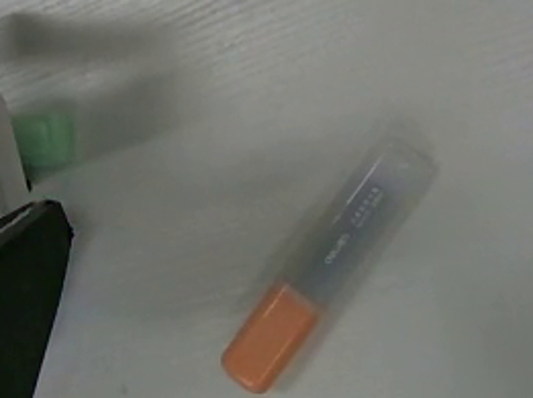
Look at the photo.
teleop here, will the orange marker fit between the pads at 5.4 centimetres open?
yes
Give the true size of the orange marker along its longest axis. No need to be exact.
12 centimetres
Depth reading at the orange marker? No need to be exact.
33 centimetres
